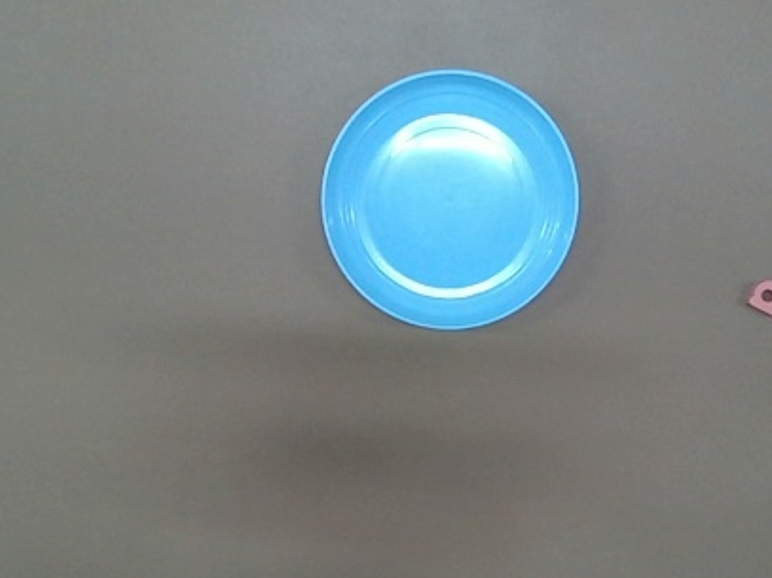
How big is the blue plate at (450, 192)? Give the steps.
Real span ~ 19.7 cm
Opposite edges: (450, 71), (450, 328)
Span in pixels = 328 - 71 = 257 px
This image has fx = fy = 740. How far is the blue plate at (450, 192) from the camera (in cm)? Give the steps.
Depth = focal length * real span / span in pixels = 740 * 19.7 / 257 = 56.7 cm
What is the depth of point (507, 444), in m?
0.630
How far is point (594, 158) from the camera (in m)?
0.582
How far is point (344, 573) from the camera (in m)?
0.653
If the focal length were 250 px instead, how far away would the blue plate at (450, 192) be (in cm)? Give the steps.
Depth = focal length * real span / span in pixels = 250 * 19.7 / 257 = 19.2 cm
